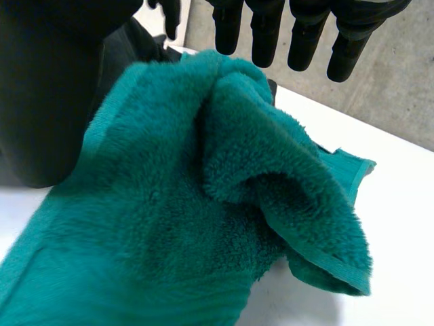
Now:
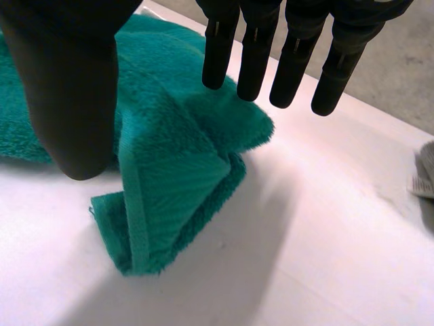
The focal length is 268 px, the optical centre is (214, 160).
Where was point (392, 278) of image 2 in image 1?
out of view
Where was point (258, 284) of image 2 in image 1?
out of view
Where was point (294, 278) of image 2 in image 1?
out of view
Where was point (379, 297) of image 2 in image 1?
out of view
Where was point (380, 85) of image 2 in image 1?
out of view
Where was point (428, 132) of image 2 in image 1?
out of view
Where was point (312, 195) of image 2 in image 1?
out of view
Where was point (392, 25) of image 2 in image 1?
out of view
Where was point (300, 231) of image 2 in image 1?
out of view
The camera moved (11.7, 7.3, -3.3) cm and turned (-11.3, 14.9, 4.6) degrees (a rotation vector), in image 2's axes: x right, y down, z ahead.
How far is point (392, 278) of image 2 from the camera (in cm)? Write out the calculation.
In image 1: out of view, so can't triangulate
Depth by eye ≈ 18.4 cm
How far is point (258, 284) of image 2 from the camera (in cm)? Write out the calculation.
In image 1: out of view, so can't triangulate
Depth by eye ≈ 14.9 cm
